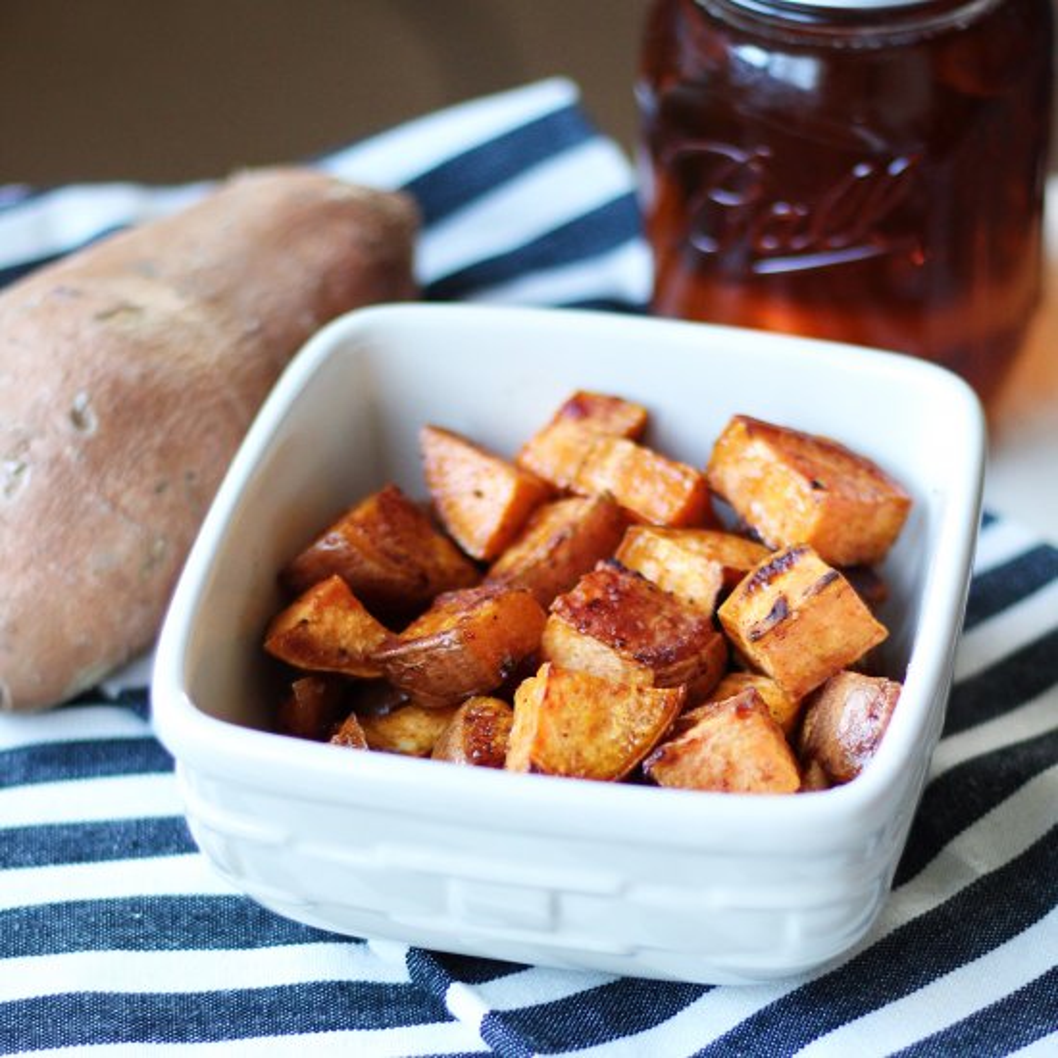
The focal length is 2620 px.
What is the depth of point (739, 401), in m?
0.511
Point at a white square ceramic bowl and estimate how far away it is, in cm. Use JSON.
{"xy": [553, 826], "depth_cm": 41.1}
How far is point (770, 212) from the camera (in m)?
0.556
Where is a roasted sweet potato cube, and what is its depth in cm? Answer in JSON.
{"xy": [806, 491], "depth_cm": 47.2}
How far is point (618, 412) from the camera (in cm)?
51.2
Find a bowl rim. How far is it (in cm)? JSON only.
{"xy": [551, 793], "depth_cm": 40.9}
